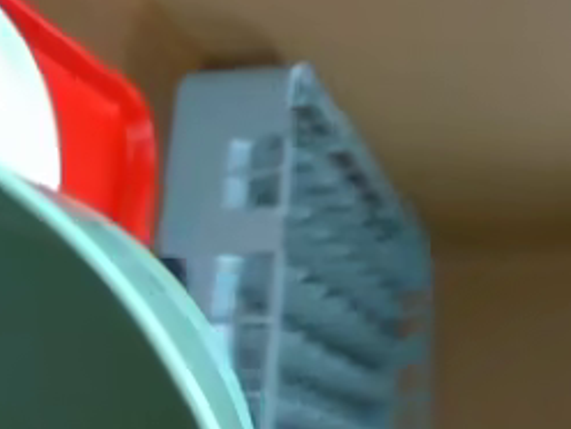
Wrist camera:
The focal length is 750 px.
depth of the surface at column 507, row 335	1.053 metres.
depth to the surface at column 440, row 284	1.120 metres.
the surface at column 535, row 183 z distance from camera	0.851 metres.
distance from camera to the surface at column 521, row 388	1.019 metres.
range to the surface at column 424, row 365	0.960 metres.
